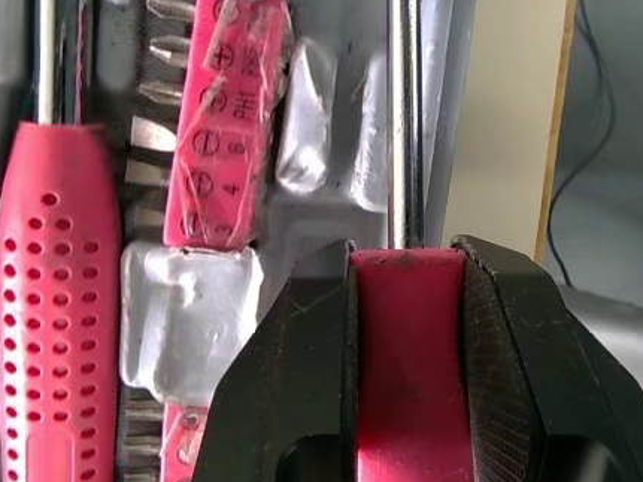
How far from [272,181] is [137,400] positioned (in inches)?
2.10

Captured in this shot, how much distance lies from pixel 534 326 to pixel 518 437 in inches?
0.53

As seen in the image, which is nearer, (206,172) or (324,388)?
(324,388)

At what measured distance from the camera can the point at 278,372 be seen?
67 mm

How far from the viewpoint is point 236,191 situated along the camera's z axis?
11.2 cm

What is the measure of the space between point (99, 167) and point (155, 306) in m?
0.029

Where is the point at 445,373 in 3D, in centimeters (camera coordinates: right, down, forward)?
(1.8, 1.9, 8.4)

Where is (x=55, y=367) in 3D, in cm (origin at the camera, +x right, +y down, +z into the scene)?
(-5.1, 2.4, 11.7)

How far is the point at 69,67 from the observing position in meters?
0.108

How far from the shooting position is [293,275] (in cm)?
8.4

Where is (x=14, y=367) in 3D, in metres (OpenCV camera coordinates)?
(-0.059, 0.024, 0.118)

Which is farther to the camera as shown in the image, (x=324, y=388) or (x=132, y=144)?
(x=132, y=144)

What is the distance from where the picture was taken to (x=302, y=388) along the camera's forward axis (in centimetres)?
6.5

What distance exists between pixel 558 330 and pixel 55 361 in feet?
0.298

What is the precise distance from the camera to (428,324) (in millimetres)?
84

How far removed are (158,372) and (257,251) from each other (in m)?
0.031

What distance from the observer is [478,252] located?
0.087 metres

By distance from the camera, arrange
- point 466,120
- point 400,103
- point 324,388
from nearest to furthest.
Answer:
point 324,388
point 400,103
point 466,120

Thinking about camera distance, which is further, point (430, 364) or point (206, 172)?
point (206, 172)

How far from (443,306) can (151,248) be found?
0.060 meters

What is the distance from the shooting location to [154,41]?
0.360ft

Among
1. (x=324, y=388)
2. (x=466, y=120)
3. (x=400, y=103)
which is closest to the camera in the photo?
(x=324, y=388)

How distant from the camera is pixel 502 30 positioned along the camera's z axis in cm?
12.8
